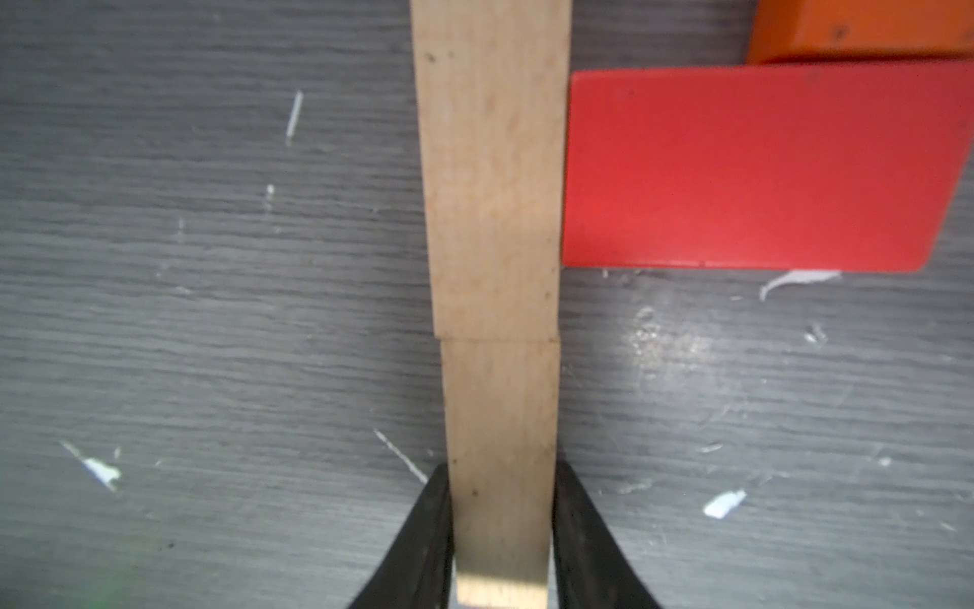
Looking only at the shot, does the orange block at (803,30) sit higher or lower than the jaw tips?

higher

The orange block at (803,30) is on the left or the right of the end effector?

right

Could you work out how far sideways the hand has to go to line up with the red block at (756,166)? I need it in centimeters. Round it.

right by 4

